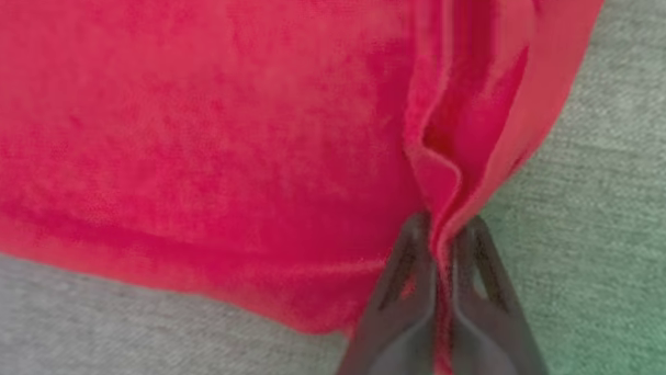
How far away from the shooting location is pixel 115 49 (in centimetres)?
10.5

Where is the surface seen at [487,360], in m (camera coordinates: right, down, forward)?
(0.019, 0.022, 0.068)

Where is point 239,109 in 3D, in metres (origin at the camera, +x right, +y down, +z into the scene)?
(-0.016, -0.014, 0.100)

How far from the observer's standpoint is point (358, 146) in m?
0.095

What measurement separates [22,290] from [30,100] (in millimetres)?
38

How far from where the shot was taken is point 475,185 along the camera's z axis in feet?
0.286

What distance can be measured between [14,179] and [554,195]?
0.100m

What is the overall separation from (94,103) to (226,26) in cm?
2.8

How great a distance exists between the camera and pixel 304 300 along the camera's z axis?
0.100 metres

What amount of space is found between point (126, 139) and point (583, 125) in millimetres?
82

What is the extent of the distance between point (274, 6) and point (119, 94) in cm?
3.3

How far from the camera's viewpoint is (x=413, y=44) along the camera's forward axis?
3.57 inches

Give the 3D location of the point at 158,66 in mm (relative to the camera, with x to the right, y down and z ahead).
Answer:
(-31, -22, 103)

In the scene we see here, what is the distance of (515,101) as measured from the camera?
0.277ft

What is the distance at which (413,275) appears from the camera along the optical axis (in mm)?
85

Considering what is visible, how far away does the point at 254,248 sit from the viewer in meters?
0.103

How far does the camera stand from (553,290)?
93 millimetres
